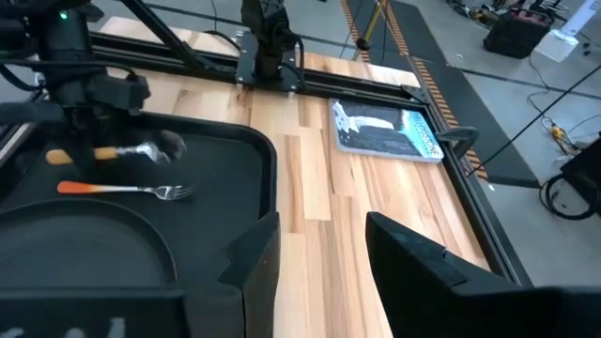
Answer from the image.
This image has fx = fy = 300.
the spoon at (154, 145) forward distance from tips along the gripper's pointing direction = 34.1 cm
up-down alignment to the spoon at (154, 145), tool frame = down 6.9 cm
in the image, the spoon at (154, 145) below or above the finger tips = above
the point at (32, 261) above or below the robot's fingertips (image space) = below
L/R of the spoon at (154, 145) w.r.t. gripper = left
